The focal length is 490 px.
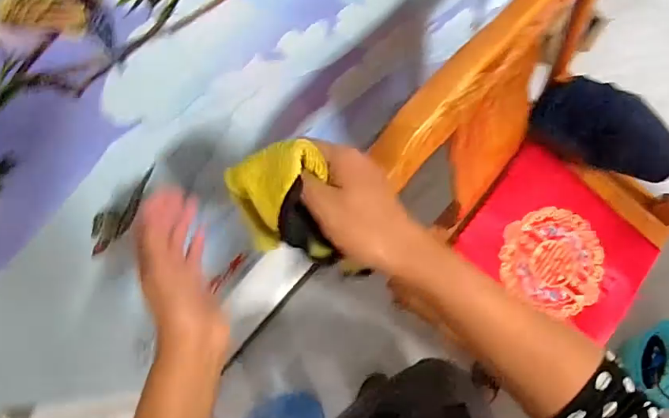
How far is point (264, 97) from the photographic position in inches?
22.95

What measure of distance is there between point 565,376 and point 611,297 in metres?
0.763

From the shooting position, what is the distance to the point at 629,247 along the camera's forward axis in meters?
0.934

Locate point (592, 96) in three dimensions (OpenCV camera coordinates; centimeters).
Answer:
(48.9, -22.8, 82.9)

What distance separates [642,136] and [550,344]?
694 millimetres

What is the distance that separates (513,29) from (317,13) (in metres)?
0.223

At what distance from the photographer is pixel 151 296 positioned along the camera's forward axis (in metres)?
0.358

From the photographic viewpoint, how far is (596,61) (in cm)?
131.6

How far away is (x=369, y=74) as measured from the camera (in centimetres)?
76.5

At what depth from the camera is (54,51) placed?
310 millimetres

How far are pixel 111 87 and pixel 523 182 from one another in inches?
33.36

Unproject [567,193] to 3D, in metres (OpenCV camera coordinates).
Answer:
(0.497, -0.038, 0.960)

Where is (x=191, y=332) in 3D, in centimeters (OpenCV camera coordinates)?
(-11.2, 9.1, 35.3)

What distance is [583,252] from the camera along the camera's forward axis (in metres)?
0.951

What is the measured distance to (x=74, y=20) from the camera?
30.7 cm

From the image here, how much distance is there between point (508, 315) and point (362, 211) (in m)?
0.122

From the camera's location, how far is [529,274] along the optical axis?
3.132ft
